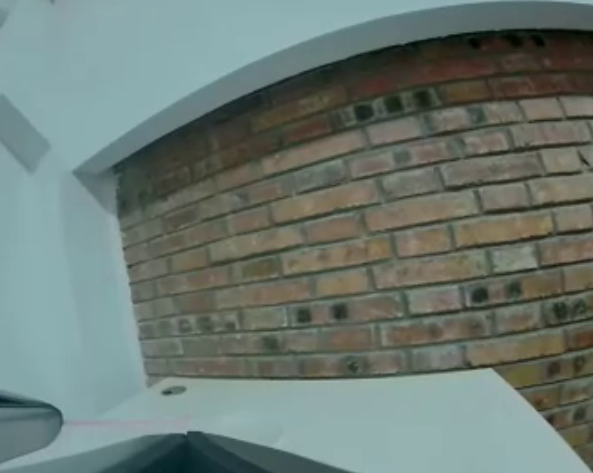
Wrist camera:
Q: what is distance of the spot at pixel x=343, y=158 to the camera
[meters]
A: Around 0.634 meters.
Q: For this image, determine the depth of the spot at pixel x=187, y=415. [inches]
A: Around 16.7 inches.
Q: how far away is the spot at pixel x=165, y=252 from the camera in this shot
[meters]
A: Around 0.695 meters.
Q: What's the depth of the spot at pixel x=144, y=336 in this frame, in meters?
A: Around 0.681 meters.
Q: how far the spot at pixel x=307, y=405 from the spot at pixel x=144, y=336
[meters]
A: Around 0.523 meters.
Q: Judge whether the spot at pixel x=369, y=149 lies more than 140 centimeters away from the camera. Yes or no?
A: No.
